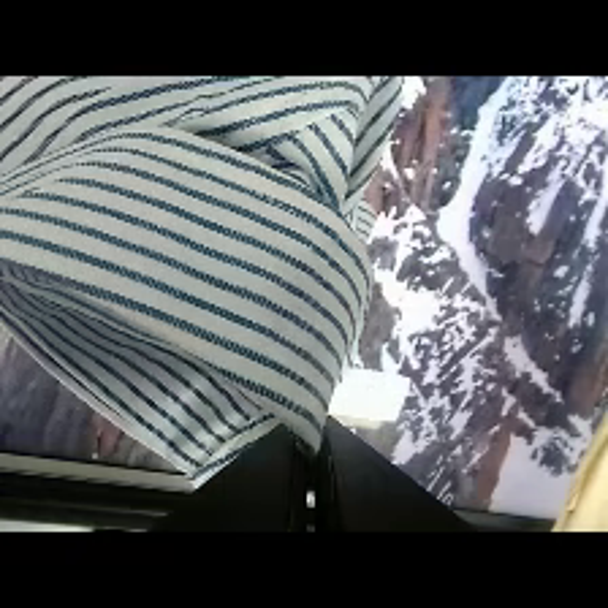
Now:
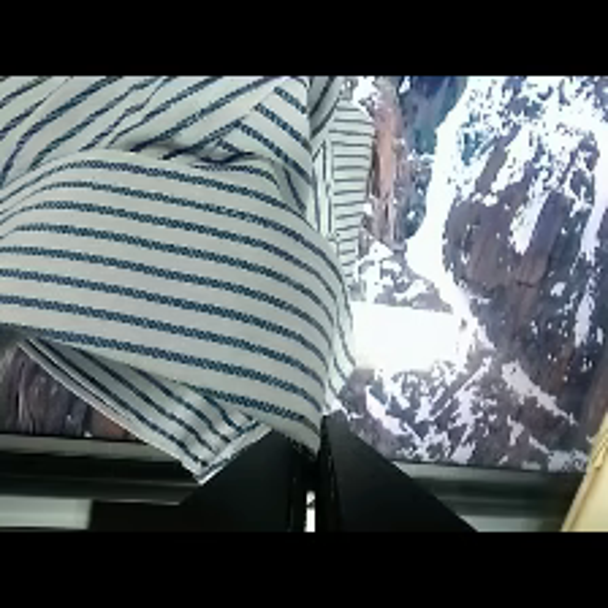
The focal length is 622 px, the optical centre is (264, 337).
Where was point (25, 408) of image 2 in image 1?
[52, 429]
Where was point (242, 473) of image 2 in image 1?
on the gripper
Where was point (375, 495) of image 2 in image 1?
on the gripper
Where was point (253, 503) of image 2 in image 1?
on the gripper
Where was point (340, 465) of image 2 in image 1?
on the gripper
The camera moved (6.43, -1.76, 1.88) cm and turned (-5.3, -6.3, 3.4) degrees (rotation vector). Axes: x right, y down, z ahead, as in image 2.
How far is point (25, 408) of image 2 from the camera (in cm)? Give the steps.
In image 1: (52, 429)
Lens distortion: small
Without the rotation = (52, 429) rotated by (5.3, 6.3, -3.4) degrees = (131, 379)
Shift in x = 131 - 25 = 106 px
Pixels from centre = 131 - 264 = -133 px
Depth = (focal length * move right - pixels from centre * move ahead) / shift = (622 * 6.43 - (-133) * 1.88) / 106 = (3999.46 - (-250.04)) / 106 = 4249.5 / 106 = 40.1 cm
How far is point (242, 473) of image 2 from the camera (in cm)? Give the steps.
In image 1: it moves with the camera, so can't triangulate
Estimated depth ≈ 12.6 cm
